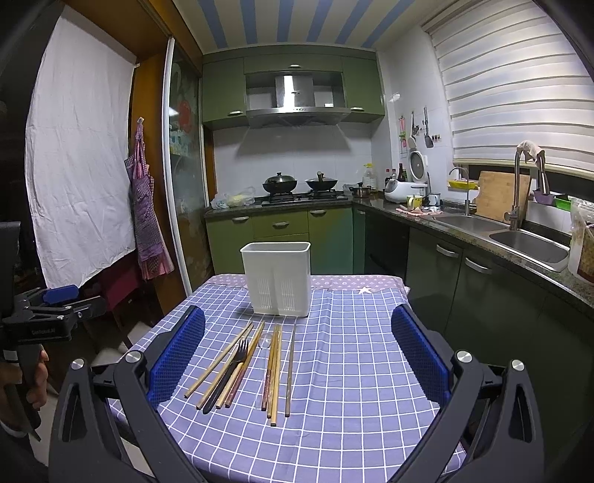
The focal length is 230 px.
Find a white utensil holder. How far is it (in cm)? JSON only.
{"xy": [276, 279], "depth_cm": 47.7}
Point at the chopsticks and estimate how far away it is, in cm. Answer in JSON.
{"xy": [276, 375], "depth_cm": 32.8}
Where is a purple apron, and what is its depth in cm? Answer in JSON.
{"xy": [147, 222], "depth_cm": 119.1}
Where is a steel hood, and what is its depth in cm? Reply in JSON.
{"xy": [297, 100], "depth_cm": 185.2}
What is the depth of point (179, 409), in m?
0.25
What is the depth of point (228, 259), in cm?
196.6
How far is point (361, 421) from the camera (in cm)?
23.0
